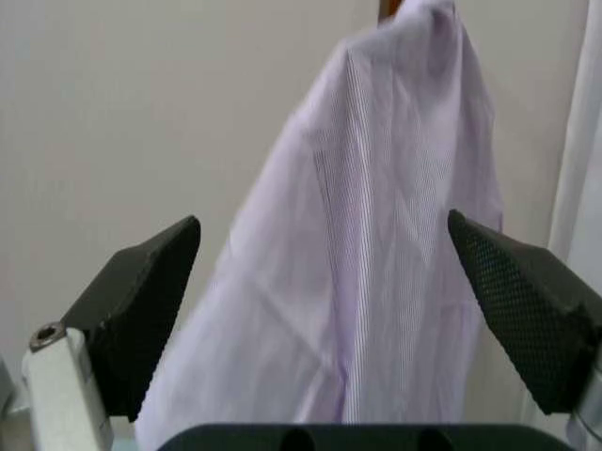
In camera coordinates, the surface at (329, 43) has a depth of 52 cm.
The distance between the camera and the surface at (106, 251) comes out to 51 cm.
